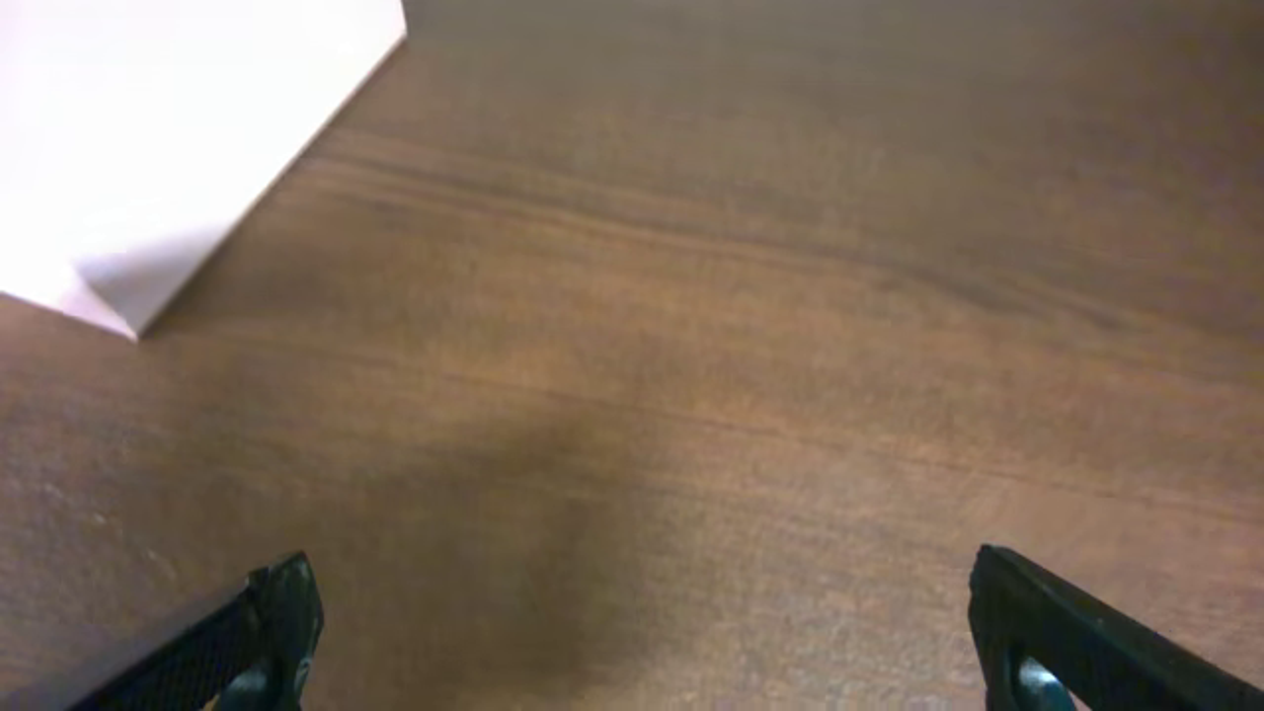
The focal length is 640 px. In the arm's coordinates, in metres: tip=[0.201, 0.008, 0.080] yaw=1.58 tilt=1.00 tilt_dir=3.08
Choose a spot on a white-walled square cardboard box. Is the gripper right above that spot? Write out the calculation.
White-walled square cardboard box: at (168, 95)
Spot straight below the gripper: (590, 666)
Gap right in the picture ≈ -0.133 m
Gap up in the picture ≈ 0.142 m
Picture right, in the arm's axes = (cos(yaw), sin(yaw)) = (cos(1.58), sin(1.58)) = (-0.009, 1.000)
Picture up, in the arm's axes = (-sin(yaw), cos(yaw)) = (-1.000, -0.009)
Move = gap right * picture right + gap up * picture up = -0.133 * (-0.009, 1.000) + 0.142 * (-1.000, -0.009) = (-0.141, -0.134) m
Target = tip + move = (0.201, 0.008) + (-0.141, -0.134) = (0.060, -0.126) m
Length of the move = sqrt((-0.141)^2 + (-0.134)^2) = 0.195 m
Lined up (within 0.02 m)? 0.195 >= 0.02, so no
